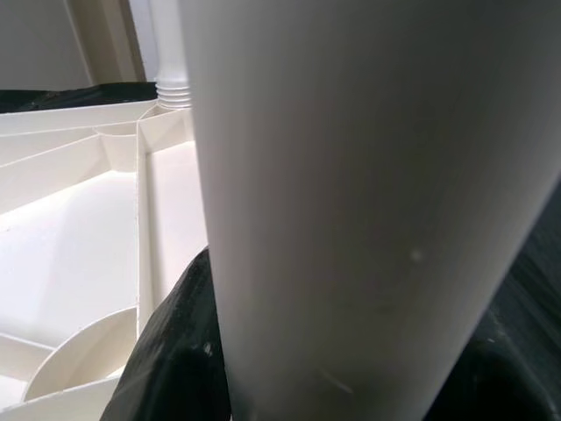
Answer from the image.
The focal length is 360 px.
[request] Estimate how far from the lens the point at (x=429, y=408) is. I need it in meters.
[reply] 0.061 meters.
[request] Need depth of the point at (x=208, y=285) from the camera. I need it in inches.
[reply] 2.6 inches.
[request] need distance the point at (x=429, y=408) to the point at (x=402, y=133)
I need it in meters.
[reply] 0.048 meters.
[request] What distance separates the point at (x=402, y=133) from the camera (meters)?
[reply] 0.043 meters.
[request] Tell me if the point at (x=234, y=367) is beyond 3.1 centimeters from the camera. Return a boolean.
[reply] True
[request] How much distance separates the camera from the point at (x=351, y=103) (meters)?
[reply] 0.042 meters.
